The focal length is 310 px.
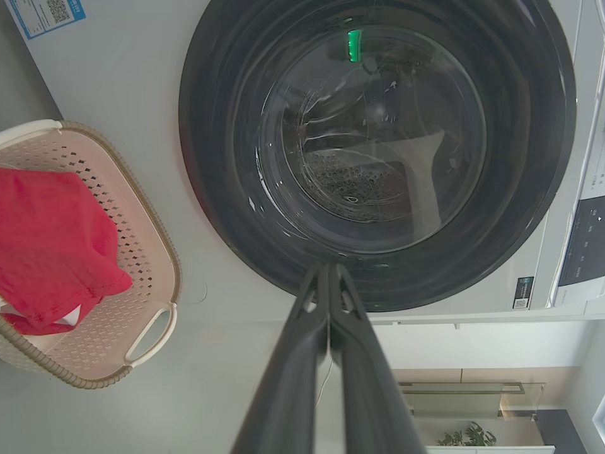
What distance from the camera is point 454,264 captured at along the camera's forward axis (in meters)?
0.370

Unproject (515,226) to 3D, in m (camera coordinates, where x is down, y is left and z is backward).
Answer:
(0.000, -0.240, -0.326)

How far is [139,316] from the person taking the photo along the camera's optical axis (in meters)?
0.425

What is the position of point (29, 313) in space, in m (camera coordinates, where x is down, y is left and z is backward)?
(0.093, 0.294, -0.352)

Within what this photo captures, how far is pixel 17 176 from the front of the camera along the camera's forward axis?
13.56 inches

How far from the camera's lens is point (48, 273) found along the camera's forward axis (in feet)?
1.140

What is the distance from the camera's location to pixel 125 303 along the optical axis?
0.440m

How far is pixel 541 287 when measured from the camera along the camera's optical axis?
14.77 inches

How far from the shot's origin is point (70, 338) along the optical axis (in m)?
0.398

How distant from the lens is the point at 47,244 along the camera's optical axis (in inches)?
13.06

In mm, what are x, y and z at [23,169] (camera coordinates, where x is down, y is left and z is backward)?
(-65, 313, -363)

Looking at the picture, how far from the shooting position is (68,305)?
38.8 cm
